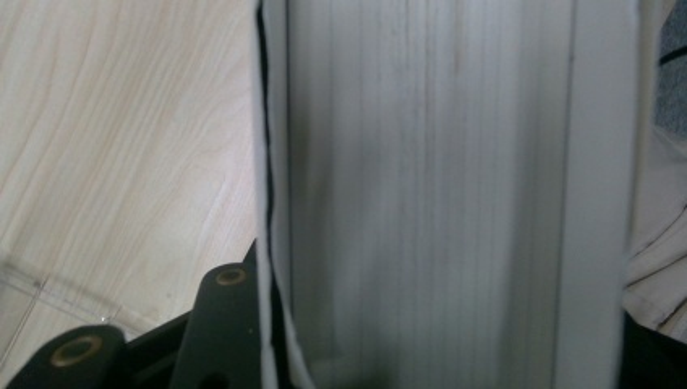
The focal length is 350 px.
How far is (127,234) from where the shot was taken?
0.835 ft

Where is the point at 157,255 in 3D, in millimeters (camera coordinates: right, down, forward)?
(-136, 44, 257)

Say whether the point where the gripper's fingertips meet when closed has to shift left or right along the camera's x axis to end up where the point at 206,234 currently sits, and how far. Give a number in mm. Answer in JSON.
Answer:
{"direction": "left", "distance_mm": 110}

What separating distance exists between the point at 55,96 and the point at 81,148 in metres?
0.039

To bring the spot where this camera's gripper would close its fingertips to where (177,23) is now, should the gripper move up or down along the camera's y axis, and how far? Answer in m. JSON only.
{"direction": "up", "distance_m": 0.127}

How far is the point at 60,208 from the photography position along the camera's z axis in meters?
0.252

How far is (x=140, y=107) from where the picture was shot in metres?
0.248

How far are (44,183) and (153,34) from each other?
0.434 feet

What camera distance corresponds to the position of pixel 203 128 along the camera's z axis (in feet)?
0.822

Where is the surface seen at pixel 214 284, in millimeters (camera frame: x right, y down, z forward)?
(-27, 19, 73)

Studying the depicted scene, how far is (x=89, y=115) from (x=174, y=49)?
7.6 centimetres

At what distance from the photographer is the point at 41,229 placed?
253 millimetres

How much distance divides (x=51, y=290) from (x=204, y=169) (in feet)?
0.479

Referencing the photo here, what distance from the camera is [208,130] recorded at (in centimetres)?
25.1

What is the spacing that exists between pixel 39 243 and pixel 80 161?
0.068 m

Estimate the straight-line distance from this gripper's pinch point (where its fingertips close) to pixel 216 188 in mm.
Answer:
174

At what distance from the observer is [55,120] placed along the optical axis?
24.7 cm

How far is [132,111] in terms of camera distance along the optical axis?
24.8 cm

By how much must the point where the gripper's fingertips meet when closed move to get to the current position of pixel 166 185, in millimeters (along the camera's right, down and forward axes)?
(-138, -14, 139)

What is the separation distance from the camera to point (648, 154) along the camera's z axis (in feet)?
1.040

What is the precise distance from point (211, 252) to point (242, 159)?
0.072 m

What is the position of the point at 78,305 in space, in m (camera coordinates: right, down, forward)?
(-0.196, 0.082, 0.258)
